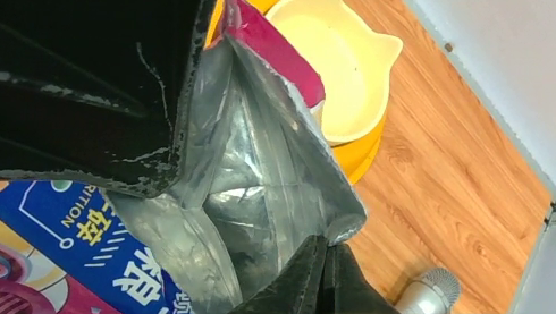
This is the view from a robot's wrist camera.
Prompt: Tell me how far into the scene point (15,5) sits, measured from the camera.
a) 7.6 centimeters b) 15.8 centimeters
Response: a

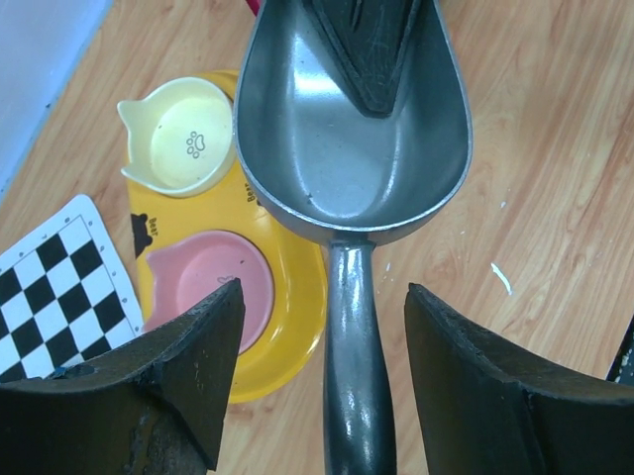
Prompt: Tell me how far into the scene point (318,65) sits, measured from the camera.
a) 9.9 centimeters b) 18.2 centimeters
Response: b

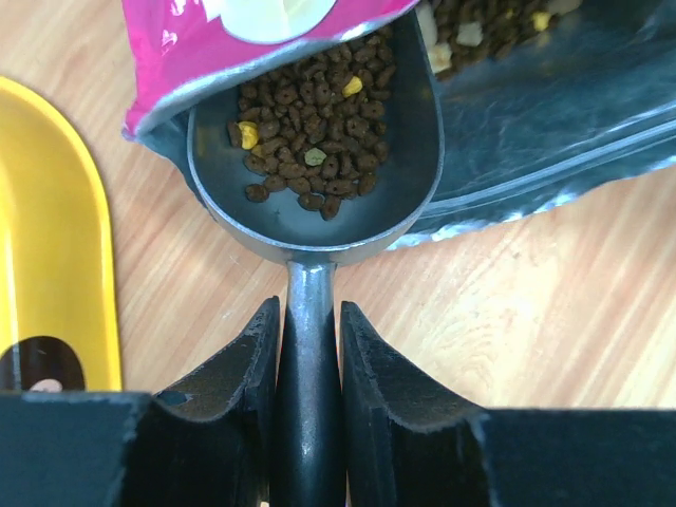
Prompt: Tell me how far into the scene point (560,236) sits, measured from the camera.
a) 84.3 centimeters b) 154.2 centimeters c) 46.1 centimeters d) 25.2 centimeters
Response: d

